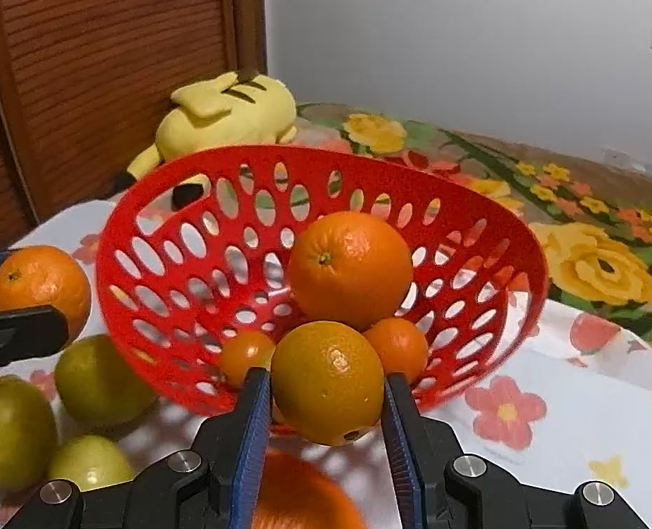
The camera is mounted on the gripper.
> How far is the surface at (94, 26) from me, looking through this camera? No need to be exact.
72 centimeters
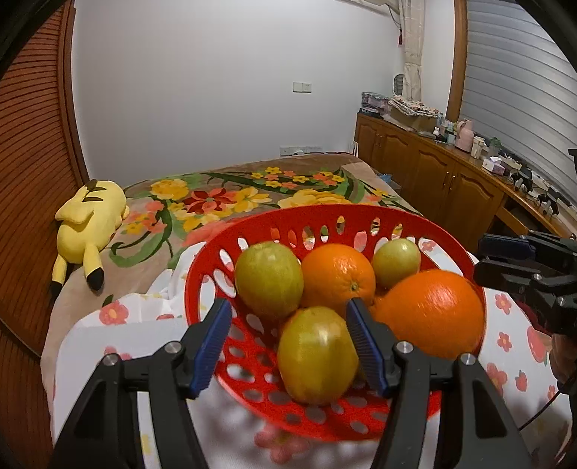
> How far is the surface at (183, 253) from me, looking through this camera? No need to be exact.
56 centimeters
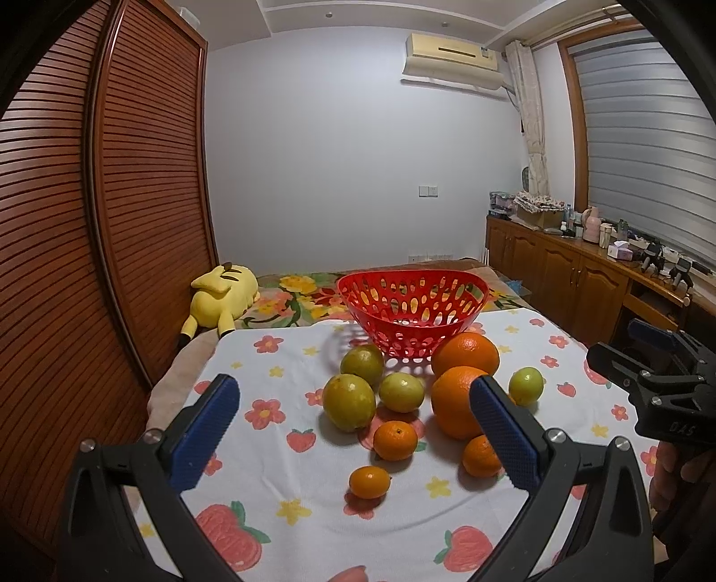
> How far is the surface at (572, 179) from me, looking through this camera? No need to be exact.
148 centimeters
